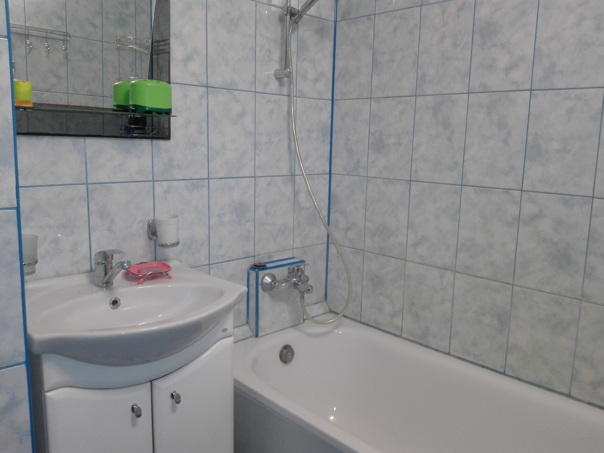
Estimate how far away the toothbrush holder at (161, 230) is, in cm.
145.0
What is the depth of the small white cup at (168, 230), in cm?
143.7
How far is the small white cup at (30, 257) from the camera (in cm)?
116.6
